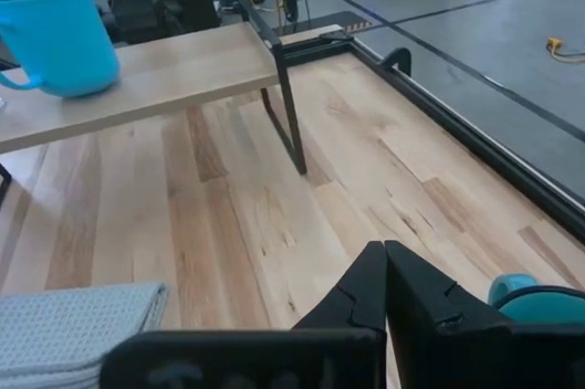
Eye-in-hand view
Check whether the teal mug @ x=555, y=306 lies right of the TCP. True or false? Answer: true
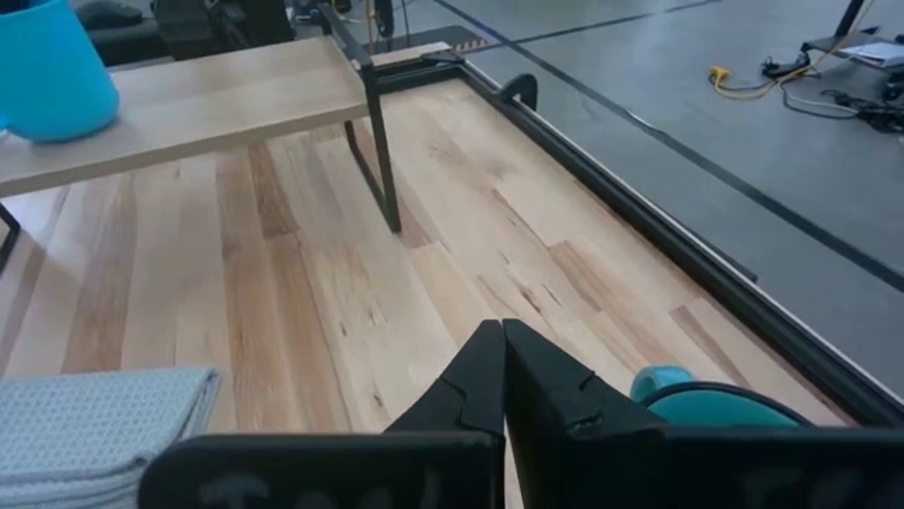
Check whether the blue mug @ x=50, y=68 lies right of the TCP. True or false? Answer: false
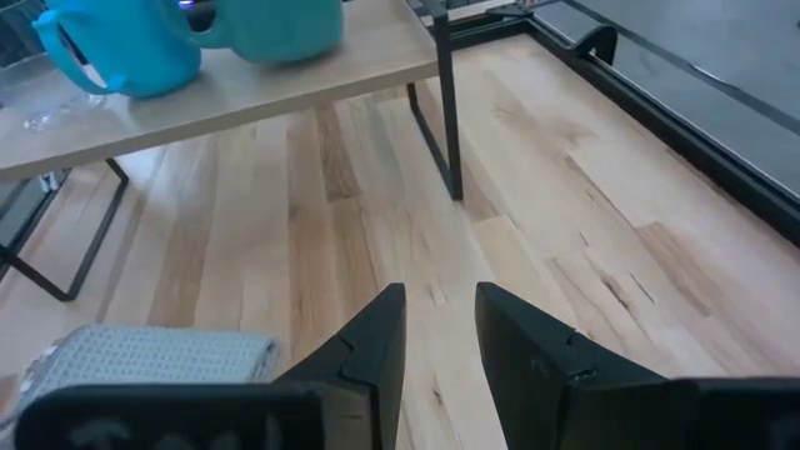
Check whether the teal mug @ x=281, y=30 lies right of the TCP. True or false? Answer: false
